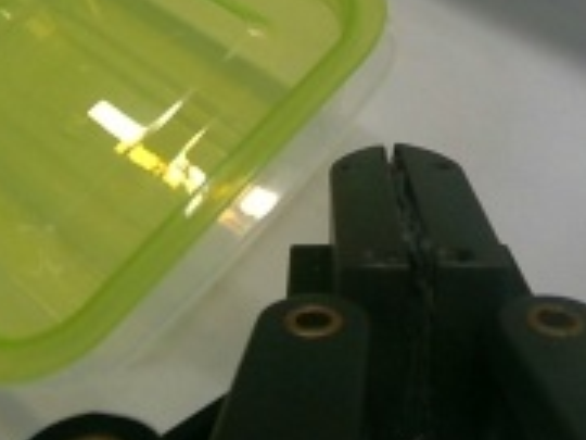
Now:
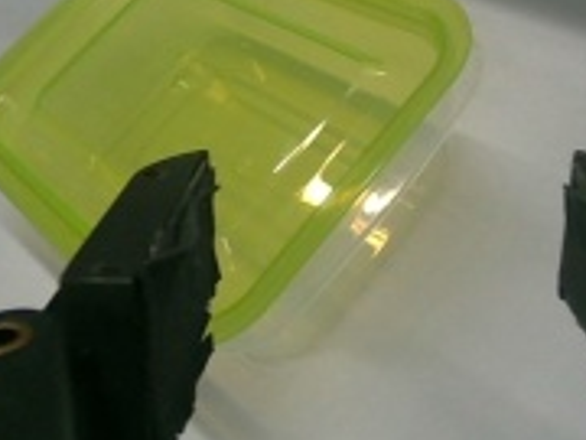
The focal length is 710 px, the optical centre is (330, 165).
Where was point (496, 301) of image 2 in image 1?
hidden
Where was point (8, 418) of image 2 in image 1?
on the gripper
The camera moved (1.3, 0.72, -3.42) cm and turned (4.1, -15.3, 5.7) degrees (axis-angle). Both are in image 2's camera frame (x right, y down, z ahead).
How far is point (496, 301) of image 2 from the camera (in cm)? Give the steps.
Match in image 1: hidden, so can't triangulate
Depth by eye ≈ 18.6 cm
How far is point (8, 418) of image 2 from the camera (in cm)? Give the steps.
Match in image 1: it moves with the camera, so can't triangulate
Depth by eye ≈ 5.8 cm
